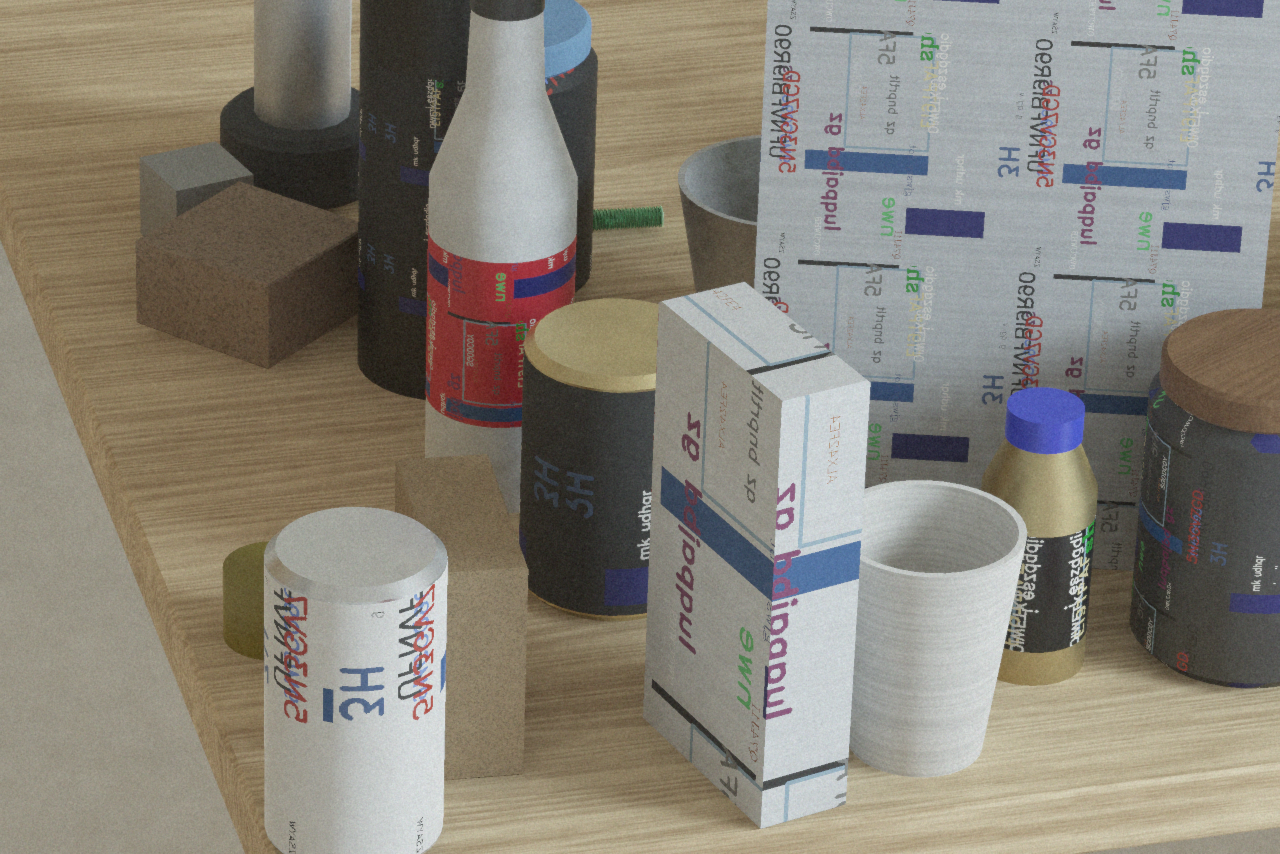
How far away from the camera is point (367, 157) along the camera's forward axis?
2285mm

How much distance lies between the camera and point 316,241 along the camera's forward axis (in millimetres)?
2355

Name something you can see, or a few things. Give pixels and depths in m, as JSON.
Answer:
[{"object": "cup", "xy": [930, 623], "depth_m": 2.024}, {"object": "can", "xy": [354, 684], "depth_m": 1.951}]

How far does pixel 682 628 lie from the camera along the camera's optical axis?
2.05 meters

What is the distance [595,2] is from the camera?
268.6 cm

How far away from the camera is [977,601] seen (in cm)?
202.4

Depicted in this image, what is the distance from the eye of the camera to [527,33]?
215.1cm

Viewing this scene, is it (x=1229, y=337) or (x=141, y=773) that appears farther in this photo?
(x=141, y=773)

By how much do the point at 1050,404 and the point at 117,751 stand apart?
50.83 inches

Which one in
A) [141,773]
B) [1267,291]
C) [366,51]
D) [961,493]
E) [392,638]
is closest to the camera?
[392,638]

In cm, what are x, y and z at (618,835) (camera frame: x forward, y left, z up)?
(202.4, 0.8, -15.2)

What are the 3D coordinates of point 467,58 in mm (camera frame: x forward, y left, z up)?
(2242, 71, 152)

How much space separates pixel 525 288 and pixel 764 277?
0.10m

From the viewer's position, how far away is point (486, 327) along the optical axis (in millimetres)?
2193

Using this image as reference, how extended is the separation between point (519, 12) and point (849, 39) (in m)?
0.14

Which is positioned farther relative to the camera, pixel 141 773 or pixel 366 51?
pixel 141 773

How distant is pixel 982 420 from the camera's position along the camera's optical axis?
2.18 m

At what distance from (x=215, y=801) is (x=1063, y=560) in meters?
1.22
